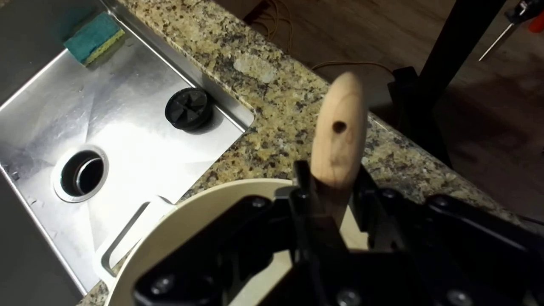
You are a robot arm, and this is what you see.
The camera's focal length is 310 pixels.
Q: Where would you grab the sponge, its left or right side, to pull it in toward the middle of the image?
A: right
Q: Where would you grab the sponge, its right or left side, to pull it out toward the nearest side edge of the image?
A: left
